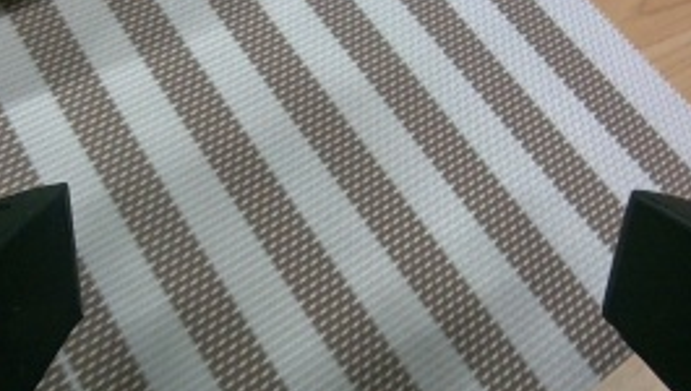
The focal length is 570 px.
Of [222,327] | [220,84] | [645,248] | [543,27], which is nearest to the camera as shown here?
[645,248]

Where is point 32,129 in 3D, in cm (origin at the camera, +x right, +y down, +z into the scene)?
(-7.2, -1.5, 12.3)

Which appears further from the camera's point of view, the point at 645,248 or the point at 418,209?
the point at 418,209

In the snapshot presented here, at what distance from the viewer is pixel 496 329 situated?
126 millimetres

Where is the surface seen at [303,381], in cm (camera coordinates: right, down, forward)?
(-0.9, 3.8, 11.4)

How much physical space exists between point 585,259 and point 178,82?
104mm

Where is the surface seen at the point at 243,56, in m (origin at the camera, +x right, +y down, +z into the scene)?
(-0.026, -0.035, 0.140)

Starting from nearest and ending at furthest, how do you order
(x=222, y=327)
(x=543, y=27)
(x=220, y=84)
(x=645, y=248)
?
(x=645, y=248) → (x=222, y=327) → (x=220, y=84) → (x=543, y=27)

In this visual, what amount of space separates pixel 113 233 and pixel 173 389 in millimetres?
35

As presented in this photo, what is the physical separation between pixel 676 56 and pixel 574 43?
30 millimetres

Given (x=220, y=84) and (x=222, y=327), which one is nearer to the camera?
(x=222, y=327)

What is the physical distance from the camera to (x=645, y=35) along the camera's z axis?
6.55 inches

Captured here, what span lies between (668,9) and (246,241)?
14.0cm

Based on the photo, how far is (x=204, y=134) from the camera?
130 mm

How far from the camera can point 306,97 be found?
13.9 cm

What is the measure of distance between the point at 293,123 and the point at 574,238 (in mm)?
71

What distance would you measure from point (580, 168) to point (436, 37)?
4.9cm

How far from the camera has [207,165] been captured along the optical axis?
12.8 centimetres

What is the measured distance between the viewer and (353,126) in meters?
0.138

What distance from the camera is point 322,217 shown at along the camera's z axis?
128mm

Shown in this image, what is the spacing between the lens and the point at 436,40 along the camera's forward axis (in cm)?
15.2

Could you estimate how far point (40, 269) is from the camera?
0.073m

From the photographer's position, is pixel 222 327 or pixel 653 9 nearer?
pixel 222 327
